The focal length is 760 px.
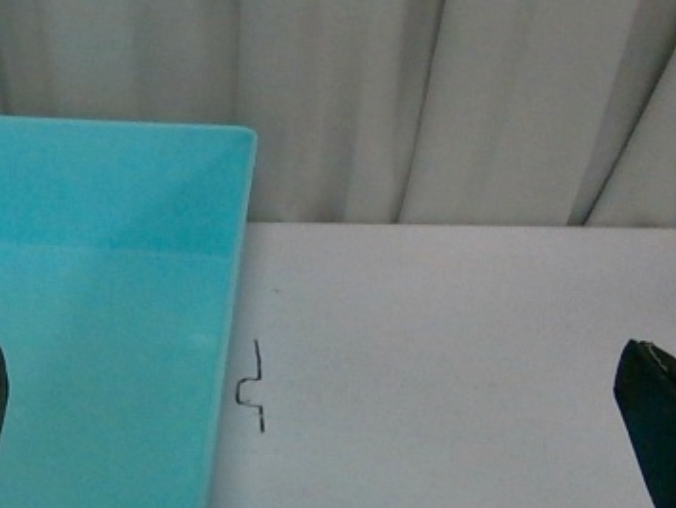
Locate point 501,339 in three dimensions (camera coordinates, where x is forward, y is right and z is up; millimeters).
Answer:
(506, 102, -53)

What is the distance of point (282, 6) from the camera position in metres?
0.473

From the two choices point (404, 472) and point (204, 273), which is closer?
point (404, 472)

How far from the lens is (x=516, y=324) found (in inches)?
20.48

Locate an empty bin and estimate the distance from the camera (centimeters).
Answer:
[99, 415], 41.3 centimeters

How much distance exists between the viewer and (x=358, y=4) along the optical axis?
484 mm

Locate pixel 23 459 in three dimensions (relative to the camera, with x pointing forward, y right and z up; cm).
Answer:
(38.4, -16.2, -10.7)

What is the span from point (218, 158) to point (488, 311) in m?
0.206

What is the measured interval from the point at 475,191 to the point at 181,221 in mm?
221

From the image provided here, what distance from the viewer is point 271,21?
1.570 feet

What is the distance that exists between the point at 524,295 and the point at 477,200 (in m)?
0.086

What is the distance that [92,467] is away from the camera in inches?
15.19

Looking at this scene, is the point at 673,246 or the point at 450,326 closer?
the point at 450,326

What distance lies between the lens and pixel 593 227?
0.625 meters

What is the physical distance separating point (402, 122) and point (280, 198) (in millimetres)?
106

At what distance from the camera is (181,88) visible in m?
0.506

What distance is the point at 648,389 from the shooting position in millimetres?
103

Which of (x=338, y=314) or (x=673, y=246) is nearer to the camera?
(x=338, y=314)
